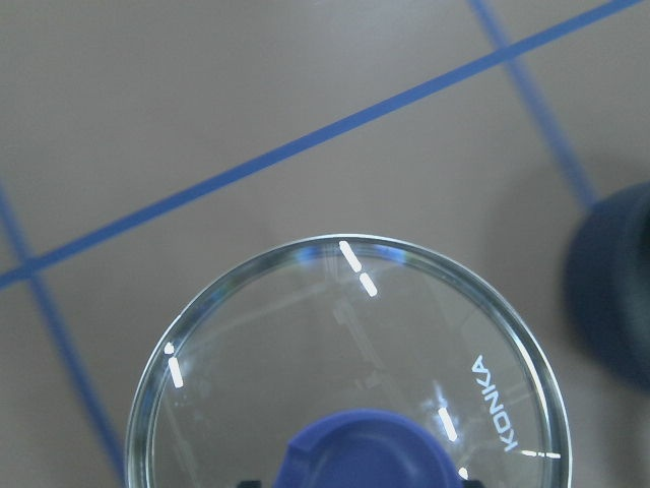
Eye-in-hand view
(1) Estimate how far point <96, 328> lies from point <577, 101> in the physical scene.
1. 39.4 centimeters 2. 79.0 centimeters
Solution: 1
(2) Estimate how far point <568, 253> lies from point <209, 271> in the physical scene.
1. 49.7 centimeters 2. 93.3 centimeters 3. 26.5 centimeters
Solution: 3
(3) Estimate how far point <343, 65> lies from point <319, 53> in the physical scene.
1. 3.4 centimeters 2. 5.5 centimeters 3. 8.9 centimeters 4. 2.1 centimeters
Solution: 4
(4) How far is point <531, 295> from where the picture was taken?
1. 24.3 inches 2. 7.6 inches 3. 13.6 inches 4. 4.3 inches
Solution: 3
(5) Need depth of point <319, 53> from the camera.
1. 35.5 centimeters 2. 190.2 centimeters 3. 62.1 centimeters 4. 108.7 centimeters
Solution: 1
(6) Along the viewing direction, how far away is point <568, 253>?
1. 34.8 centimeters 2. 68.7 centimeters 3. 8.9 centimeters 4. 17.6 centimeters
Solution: 1
